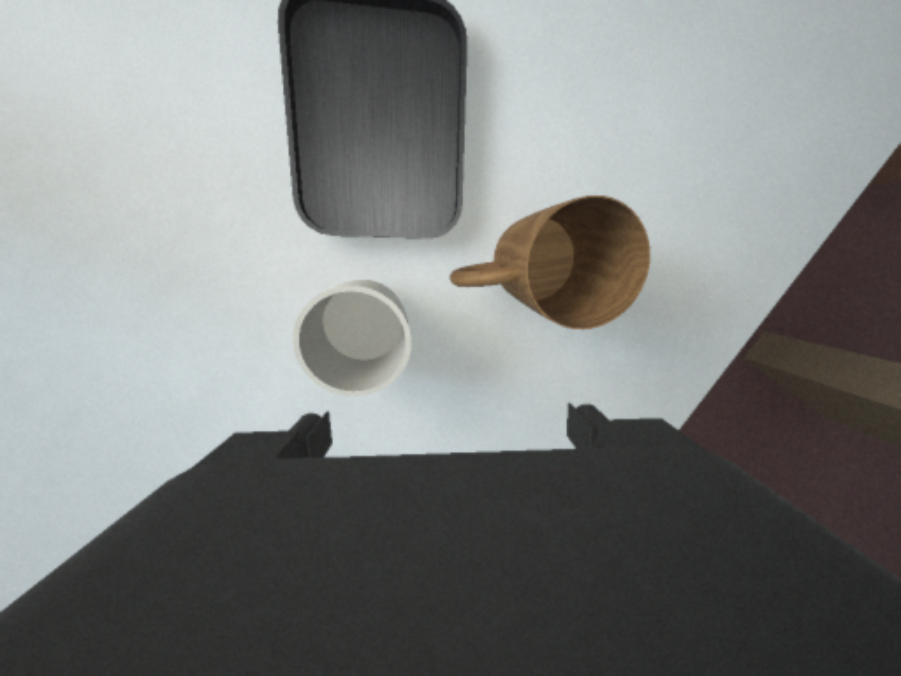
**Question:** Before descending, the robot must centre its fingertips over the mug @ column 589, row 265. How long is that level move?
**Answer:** 10.8 cm

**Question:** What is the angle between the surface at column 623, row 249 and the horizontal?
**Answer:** 88°

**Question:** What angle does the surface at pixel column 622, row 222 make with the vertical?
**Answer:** 1°

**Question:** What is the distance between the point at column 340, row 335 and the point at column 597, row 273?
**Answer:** 19.7 cm

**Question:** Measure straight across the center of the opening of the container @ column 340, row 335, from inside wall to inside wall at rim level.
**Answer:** 6.4 cm

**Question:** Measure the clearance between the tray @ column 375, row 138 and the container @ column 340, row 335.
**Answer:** 3.0 cm

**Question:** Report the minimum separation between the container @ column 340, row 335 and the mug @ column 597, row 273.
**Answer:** 3.7 cm

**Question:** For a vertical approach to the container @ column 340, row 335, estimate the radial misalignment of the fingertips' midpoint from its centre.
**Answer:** 5.1 cm

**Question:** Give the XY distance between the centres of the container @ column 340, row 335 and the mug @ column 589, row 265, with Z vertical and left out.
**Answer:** 14.5 cm

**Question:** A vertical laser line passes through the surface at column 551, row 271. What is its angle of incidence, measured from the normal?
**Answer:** 0°

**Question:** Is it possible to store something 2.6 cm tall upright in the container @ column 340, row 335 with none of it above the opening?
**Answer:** yep

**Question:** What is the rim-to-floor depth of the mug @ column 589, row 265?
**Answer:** 8.3 cm

